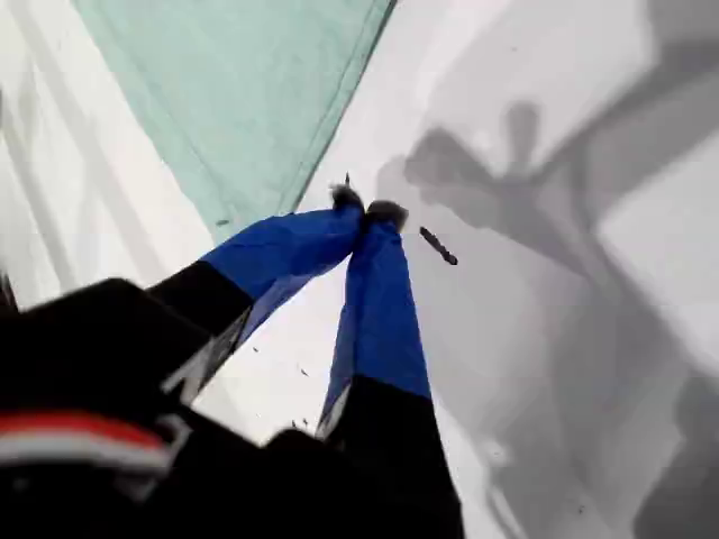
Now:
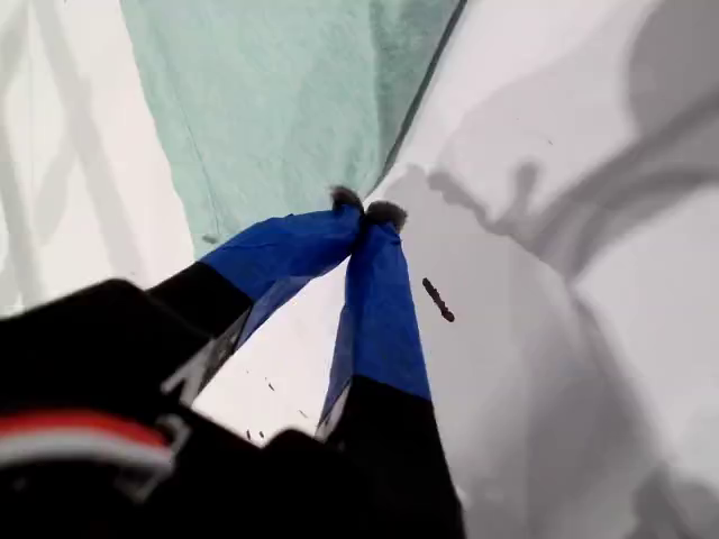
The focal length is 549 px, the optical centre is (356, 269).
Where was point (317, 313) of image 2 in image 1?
[326, 285]
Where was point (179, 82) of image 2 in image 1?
[162, 96]
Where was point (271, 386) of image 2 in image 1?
[303, 372]
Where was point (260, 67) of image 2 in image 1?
[223, 54]
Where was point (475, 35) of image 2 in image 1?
out of view
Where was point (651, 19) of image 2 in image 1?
out of view
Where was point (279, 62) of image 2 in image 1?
[238, 42]
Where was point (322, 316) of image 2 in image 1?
[331, 286]
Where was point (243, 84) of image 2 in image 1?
[213, 77]
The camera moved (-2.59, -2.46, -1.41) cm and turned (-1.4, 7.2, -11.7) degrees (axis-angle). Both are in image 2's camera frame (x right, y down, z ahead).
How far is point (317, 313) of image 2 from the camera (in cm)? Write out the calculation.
Match in image 1: (326, 285)
Lens distortion: small
Corrected for the turn = (326, 285) rotated by (1.4, -7.2, 11.7) degrees = (255, 258)
Disparity in x = 255 - 317 = -62 px
Pixels from centre = 255 - 356 = -101 px
Depth = (focal length * move right - pixels from centre * move ahead) / disparity = (549 * (-2.59) - (-101) * (-1.41)) / (-62) = (-1421.91 - 142.41) / (-62) = -1564.32 / (-62) = 25.2 cm
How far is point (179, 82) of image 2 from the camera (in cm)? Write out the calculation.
Match in image 1: (162, 96)
Lens distortion: small
Corrected for the turn = (162, 96) rotated by (1.4, -7.2, 11.7) degrees = (123, 27)
Disparity in x = 123 - 179 = -56 px
Pixels from centre = 123 - 356 = -233 px
Depth = (focal length * move right - pixels from centre * move ahead) / disparity = (549 * (-2.59) - (-233) * (-1.41)) / (-56) = (-1421.91 - 328.53) / (-56) = -1750.44 / (-56) = 31.3 cm
